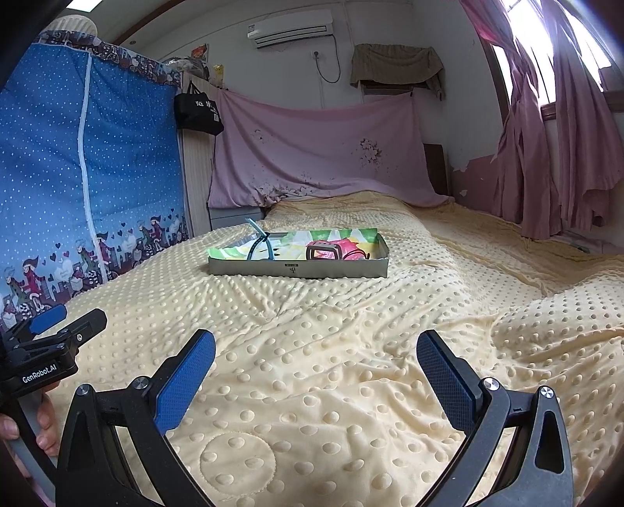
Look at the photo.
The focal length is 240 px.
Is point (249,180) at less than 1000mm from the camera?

No.

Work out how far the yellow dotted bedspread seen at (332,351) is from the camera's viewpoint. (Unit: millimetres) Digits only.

227

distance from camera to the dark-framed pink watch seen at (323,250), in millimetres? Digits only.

417

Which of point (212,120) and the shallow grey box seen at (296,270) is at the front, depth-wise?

shallow grey box seen at (296,270)

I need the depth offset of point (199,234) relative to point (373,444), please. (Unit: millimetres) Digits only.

1459

